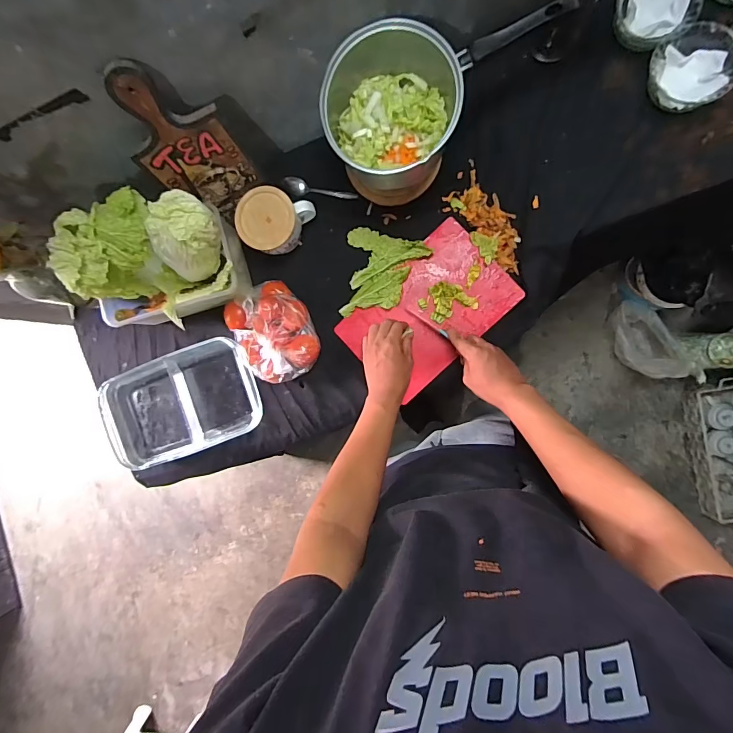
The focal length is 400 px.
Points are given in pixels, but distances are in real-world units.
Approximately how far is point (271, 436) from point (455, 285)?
0.422 m

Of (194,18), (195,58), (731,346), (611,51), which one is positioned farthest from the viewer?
(731,346)

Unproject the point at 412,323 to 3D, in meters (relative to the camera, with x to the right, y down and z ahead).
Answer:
(0.079, -0.073, 0.681)

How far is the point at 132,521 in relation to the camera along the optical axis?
1545 mm

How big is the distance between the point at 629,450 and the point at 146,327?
4.837ft

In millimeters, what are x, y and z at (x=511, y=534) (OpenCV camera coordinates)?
(127, 148, 348)

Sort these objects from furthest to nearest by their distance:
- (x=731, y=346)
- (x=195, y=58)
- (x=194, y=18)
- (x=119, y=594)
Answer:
(x=119, y=594) → (x=731, y=346) → (x=195, y=58) → (x=194, y=18)

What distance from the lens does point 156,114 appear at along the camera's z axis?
1.674 feet

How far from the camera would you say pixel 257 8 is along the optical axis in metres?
0.458

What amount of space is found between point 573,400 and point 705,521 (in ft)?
1.861

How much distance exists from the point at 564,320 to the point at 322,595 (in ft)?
4.152

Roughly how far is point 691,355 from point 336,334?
1.124 meters

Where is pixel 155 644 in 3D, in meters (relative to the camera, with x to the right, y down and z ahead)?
(-0.821, 1.083, 1.546)

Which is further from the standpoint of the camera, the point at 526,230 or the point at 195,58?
the point at 526,230

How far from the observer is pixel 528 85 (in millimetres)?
622

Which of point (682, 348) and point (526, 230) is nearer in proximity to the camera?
point (526, 230)

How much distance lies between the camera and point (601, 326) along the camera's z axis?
1313 millimetres

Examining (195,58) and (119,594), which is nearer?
(195,58)

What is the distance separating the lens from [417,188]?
65.8 cm

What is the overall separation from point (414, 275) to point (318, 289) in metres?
0.173

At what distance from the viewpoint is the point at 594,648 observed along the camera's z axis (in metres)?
0.227

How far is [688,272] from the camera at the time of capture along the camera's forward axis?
3.726 feet

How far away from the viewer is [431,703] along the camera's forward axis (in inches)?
8.24
